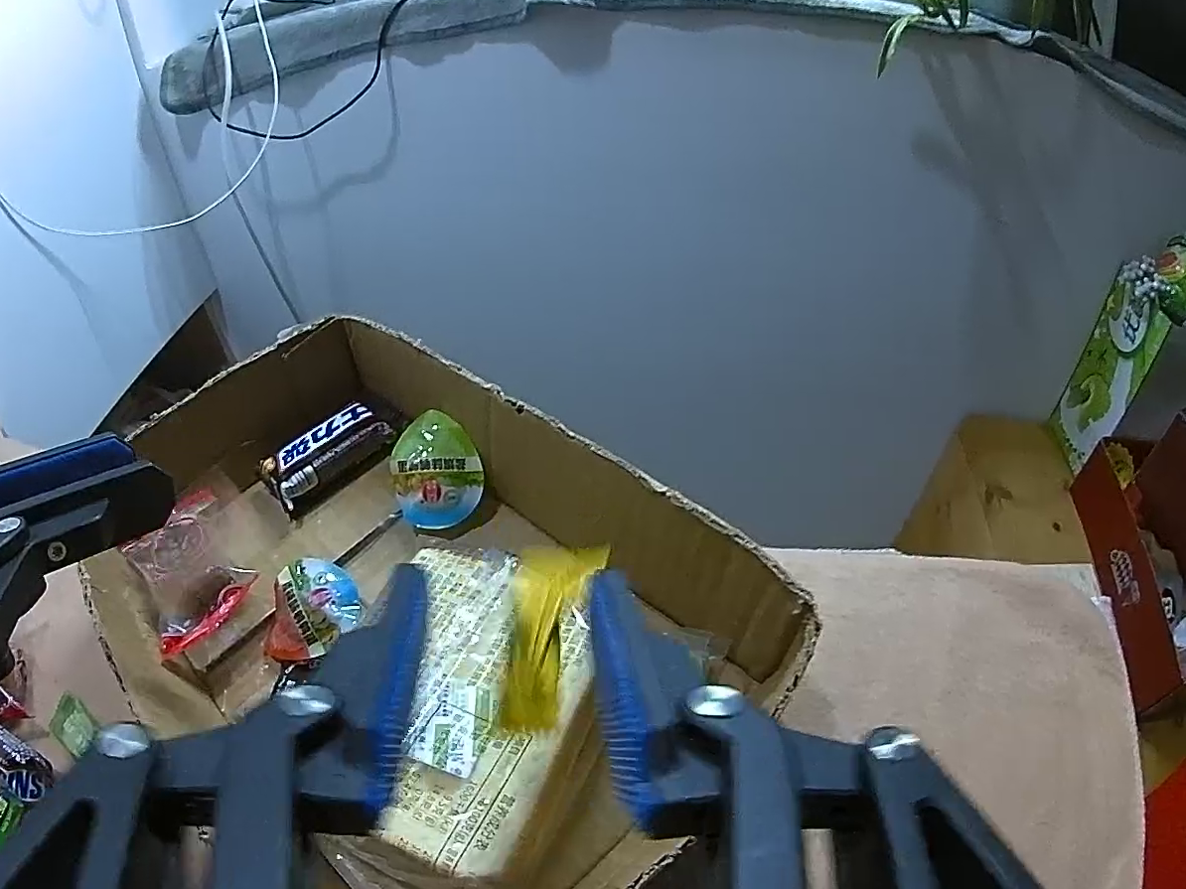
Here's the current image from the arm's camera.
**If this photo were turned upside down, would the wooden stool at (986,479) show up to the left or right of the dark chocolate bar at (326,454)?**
left

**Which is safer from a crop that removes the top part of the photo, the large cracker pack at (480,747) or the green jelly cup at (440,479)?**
the large cracker pack

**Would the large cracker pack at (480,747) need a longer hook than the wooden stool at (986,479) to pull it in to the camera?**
no

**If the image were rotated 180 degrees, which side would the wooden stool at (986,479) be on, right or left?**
left

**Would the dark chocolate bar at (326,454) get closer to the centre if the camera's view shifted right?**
no

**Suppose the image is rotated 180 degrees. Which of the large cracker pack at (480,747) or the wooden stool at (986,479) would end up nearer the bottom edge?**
the wooden stool

